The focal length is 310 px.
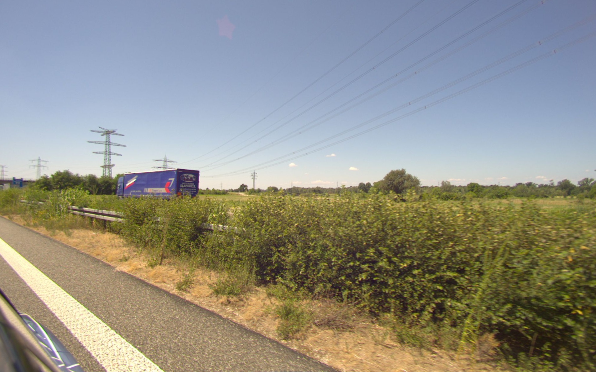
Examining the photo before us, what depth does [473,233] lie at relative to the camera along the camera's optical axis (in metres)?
3.01

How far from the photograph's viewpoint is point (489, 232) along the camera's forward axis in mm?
2884

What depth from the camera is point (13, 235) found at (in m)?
10.1

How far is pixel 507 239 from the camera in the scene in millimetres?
2730

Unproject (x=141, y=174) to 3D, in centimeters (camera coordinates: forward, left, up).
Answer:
(3697, 1819, 123)

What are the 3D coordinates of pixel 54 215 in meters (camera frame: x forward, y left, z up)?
(12.99, 10.01, -1.26)

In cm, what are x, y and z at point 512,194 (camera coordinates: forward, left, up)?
(346, -245, -11)

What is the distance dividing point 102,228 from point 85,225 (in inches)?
45.4

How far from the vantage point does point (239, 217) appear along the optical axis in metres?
6.32

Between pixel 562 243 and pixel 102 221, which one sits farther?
pixel 102 221

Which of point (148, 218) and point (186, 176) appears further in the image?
point (186, 176)

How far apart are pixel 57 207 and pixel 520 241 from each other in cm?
1723

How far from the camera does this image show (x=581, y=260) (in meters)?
2.43

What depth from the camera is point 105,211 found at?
1056cm

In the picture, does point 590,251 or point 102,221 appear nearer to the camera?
point 590,251

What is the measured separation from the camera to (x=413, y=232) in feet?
11.1

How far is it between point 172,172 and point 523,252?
108 feet

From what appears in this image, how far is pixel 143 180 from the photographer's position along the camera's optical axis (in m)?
36.5

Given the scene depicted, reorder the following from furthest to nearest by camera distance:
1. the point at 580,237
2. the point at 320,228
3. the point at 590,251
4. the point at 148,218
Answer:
1. the point at 320,228
2. the point at 148,218
3. the point at 580,237
4. the point at 590,251

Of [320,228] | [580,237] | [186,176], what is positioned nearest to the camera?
[580,237]

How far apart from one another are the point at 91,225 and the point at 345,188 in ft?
36.5

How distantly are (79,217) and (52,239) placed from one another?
5024mm

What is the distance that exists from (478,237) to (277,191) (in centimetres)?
291
